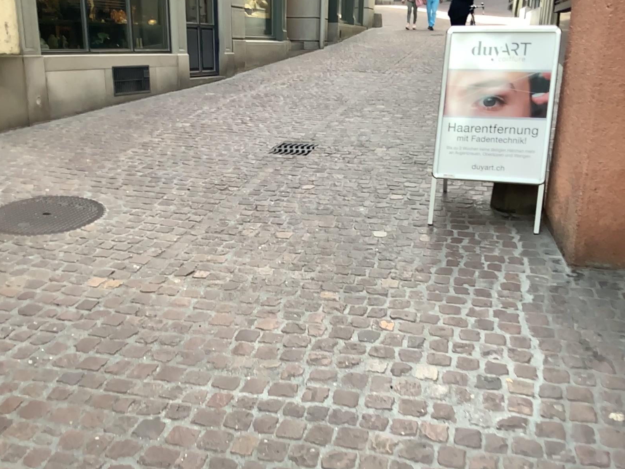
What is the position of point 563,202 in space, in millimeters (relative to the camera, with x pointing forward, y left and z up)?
(3224, -1271, 162)

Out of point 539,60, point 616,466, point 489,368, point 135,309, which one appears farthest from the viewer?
point 539,60

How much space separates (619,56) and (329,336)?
6.12 feet

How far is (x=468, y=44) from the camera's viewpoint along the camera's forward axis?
3.70 metres

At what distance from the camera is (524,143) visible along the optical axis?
12.0 feet

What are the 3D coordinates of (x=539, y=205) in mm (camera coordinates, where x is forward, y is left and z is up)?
(3721, -1329, 170)

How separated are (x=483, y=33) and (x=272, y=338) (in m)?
2.26

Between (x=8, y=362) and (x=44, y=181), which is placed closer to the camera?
(x=8, y=362)

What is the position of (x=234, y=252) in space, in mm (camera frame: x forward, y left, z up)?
(3530, 442, -104)

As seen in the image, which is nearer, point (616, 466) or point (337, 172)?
point (616, 466)

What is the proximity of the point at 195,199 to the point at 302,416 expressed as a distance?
8.19ft

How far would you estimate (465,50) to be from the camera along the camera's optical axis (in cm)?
370

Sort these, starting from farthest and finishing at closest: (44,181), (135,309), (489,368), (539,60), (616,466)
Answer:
(44,181)
(539,60)
(135,309)
(489,368)
(616,466)

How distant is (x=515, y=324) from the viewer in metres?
2.72

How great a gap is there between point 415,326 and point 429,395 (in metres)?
0.48

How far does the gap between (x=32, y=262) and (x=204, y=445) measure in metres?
1.88

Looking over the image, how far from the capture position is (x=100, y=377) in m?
2.41

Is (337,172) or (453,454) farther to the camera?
(337,172)

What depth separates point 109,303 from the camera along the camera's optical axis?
2.98m

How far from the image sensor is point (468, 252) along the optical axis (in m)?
3.45

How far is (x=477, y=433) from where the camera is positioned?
2076 mm

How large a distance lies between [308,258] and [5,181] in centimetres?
270

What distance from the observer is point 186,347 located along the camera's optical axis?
260 cm
